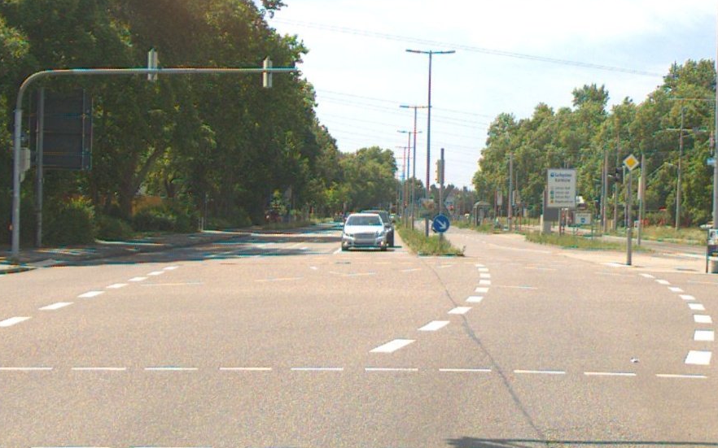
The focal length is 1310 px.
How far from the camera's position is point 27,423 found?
9563 mm

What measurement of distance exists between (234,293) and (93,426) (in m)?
14.9

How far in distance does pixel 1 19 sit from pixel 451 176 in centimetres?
1622

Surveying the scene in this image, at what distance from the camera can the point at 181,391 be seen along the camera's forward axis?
11015 mm

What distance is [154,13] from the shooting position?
49113 millimetres

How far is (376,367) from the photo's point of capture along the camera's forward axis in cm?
1259

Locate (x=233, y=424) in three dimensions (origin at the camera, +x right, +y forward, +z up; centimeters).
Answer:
(-89, 937, -136)

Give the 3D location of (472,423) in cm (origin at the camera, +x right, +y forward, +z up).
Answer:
(82, 942, -136)

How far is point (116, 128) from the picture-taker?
64854mm

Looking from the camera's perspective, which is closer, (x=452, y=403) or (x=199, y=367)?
(x=452, y=403)

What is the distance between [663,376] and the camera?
12.4 meters

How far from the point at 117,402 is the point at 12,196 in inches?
1374

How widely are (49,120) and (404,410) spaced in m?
39.6

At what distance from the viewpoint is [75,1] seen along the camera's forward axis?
45072 millimetres

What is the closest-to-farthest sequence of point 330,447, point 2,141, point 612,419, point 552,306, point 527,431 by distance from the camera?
point 330,447 < point 527,431 < point 612,419 < point 552,306 < point 2,141

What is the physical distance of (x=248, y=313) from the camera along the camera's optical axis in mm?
19584

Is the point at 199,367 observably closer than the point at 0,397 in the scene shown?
No

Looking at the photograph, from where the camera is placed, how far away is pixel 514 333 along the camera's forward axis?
16560mm

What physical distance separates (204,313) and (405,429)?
34.9ft

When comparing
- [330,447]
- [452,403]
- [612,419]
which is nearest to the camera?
[330,447]

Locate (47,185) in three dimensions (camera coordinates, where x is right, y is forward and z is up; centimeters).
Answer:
(-1301, 5586, 154)

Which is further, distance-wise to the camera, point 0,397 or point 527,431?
point 0,397

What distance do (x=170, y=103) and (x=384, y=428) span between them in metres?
51.2
